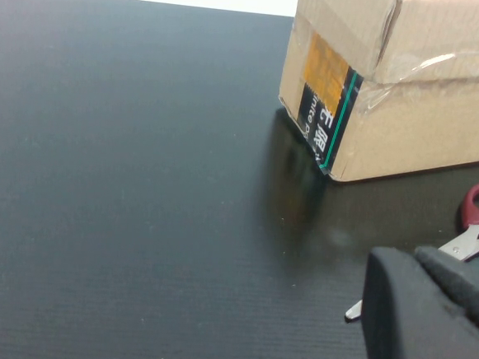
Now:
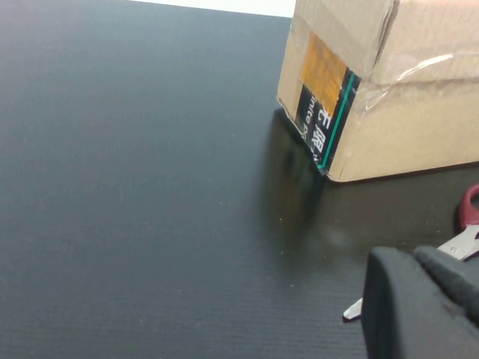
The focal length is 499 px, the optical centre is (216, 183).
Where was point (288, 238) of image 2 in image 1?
[290, 237]
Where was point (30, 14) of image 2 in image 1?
[30, 13]
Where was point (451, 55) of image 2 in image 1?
[453, 54]
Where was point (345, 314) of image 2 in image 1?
[347, 313]
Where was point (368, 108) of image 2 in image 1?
[370, 107]
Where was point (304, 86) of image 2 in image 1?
[306, 85]
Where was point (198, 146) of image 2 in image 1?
[199, 145]
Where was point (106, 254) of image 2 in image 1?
[108, 254]
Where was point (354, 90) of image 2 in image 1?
[357, 90]
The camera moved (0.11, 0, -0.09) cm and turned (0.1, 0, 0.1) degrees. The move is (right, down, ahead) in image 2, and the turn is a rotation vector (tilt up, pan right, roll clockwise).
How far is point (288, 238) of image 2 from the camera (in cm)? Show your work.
Same point in image 1: (290, 237)
Lens distortion: small
Without the rotation = (290, 237) rotated by (-0.1, 0, -0.1) degrees = (290, 238)
Shift in x = 290 - 288 = 2 px, too small to triangulate
Depth: about 30.4 cm
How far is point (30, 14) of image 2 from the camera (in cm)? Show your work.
Same point in image 1: (30, 13)
Lens distortion: small
Without the rotation = (30, 13) rotated by (-0.1, 0, -0.1) degrees = (30, 14)
Shift in x = 30 - 30 = 0 px, too small to triangulate
Depth: about 49.8 cm
